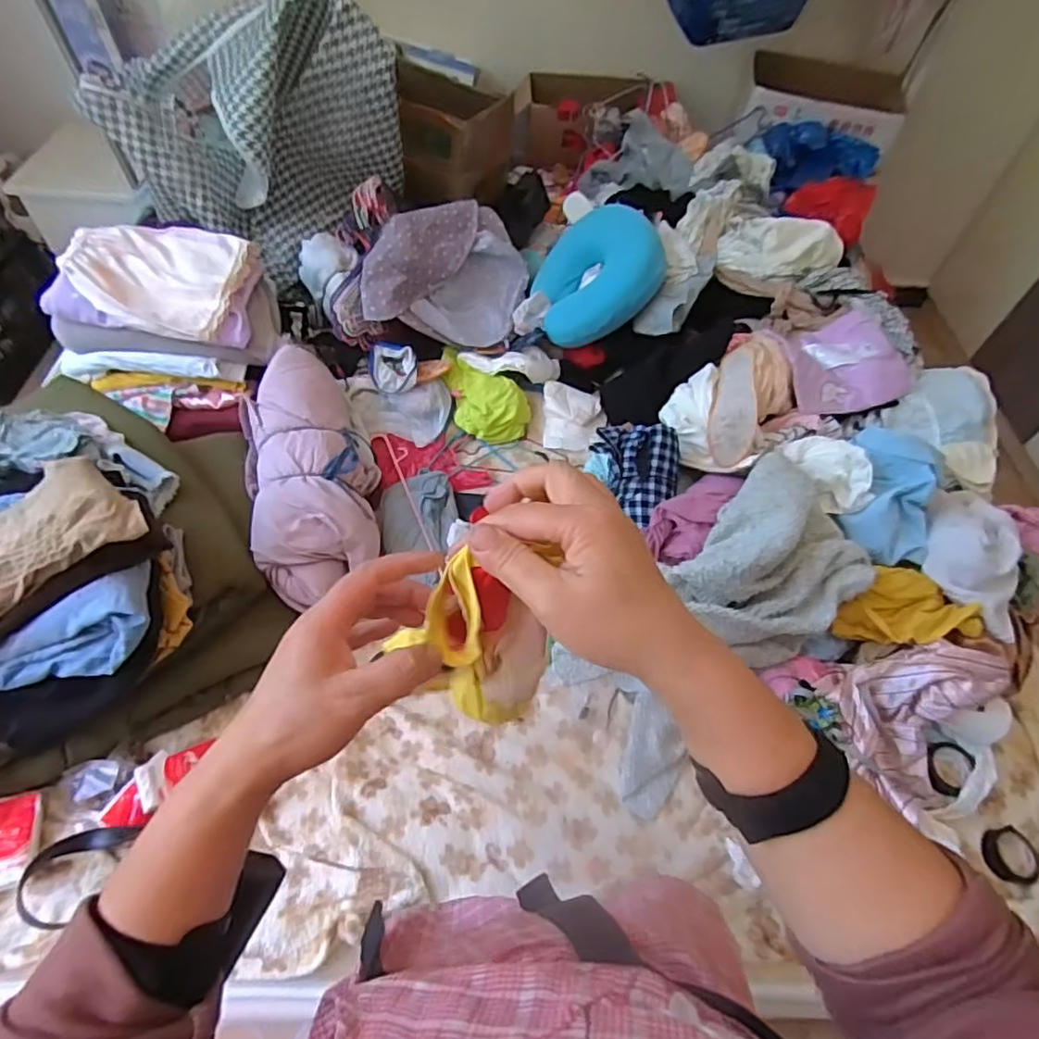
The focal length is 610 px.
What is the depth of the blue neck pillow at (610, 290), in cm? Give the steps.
Opposite edges: (542, 328), (663, 245)
Physical span ≈ 30.6 cm
Span in pixels = sqrt((663 - 542)^2 + (328 - 245)^2) = 147 px
Distance from the camera = focal length * physical span / span in pixels = 610 * 30.6 / 147 = 127.0 cm
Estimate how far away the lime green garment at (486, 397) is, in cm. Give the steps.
Opposite edges: (443, 377), (530, 421)
Physical span ≈ 19.4 cm
Span in pixels = sqrt((530 - 443)^2 + (421 - 377)^2) = 97 px
Distance from the camera = focal length * physical span / span in pixels = 610 * 19.4 / 97 = 122.0 cm
